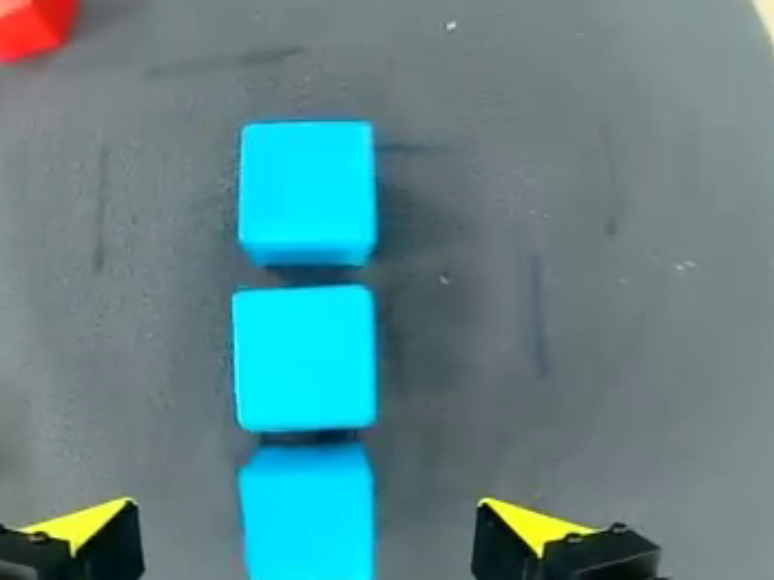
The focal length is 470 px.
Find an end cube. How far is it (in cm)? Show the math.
Position in the image: (306, 521)
Endpoints: (242, 520), (375, 514)
Size in pixels = √((375 - 242)² + (520 - 514)²) = 133 px
Real size ≈ 3.0 cm
Distance from the camera = focal length × real size / size in pixels = 470 × 3.0 / 133 = 10.6 cm
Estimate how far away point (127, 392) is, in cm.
13.1
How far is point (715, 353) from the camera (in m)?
0.129
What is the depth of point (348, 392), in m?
0.101
